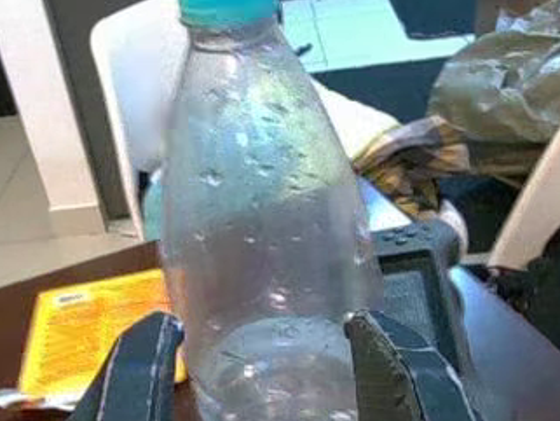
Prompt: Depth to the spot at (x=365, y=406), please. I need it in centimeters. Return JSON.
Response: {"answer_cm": 10.2}

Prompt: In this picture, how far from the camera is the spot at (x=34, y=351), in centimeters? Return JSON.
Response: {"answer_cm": 46.0}

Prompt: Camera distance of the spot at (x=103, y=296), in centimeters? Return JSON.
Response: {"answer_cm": 50.7}

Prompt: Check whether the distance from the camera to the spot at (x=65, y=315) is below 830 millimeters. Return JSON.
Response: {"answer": true}

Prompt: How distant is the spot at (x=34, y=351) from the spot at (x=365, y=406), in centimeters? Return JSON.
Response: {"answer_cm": 40.5}

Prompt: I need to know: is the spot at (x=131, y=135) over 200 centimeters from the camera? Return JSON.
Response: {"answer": false}

